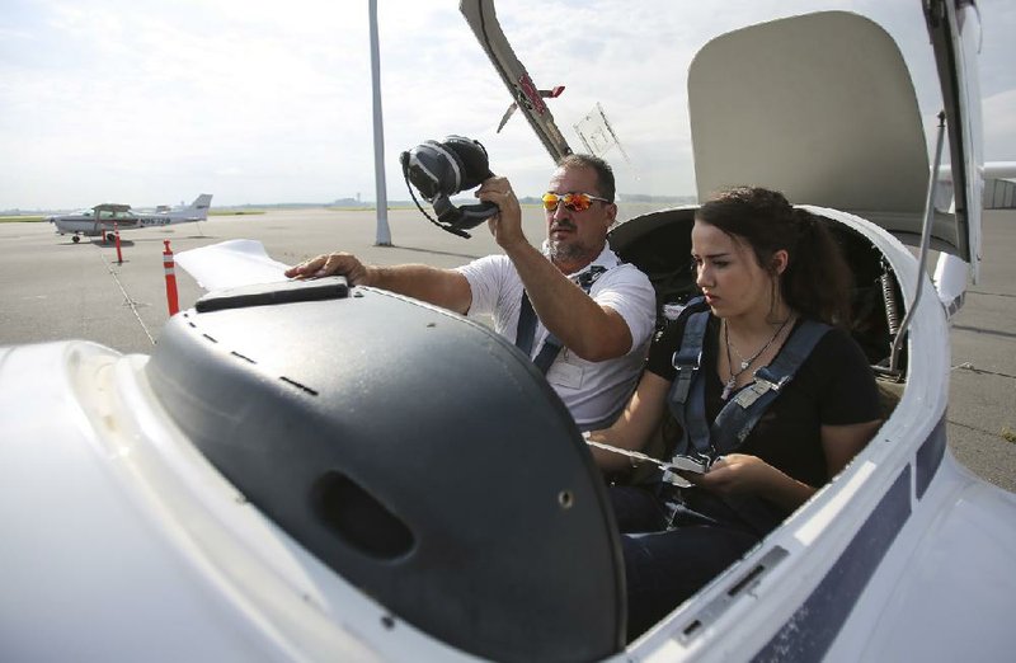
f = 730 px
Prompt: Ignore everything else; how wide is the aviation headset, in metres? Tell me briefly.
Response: 0.19 m or so.

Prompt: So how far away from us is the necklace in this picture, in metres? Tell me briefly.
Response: Depth: 1.47 m.

